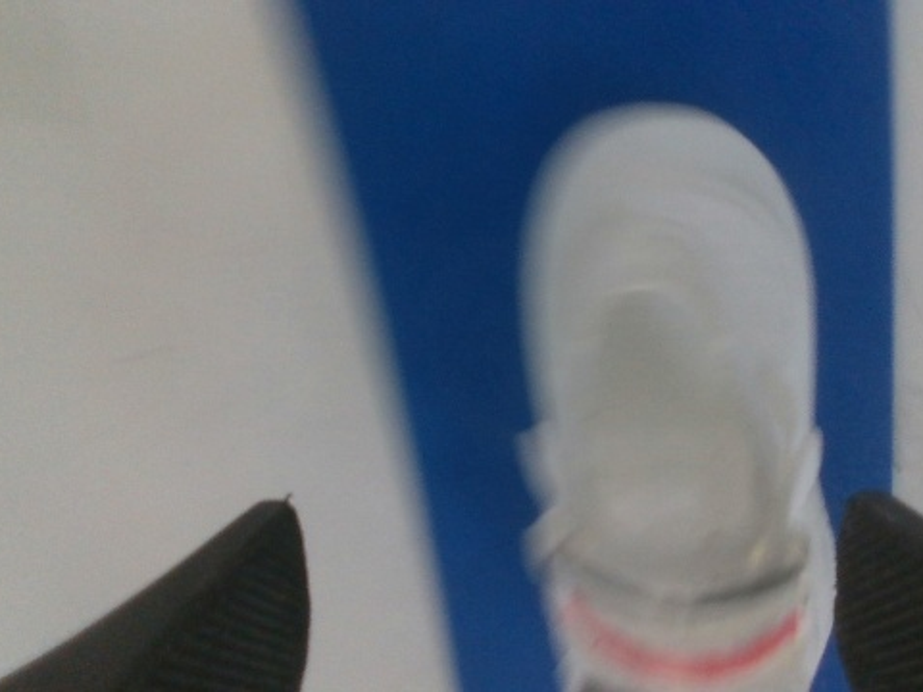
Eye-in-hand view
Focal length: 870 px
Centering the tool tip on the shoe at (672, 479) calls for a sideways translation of 1.0 inches right.
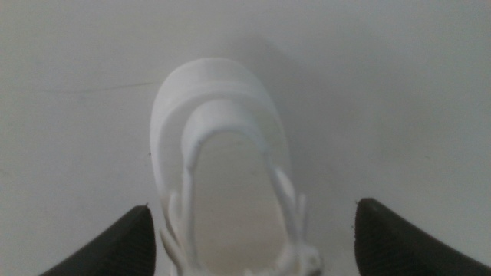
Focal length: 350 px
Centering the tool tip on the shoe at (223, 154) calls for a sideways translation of 0.5 inches left.
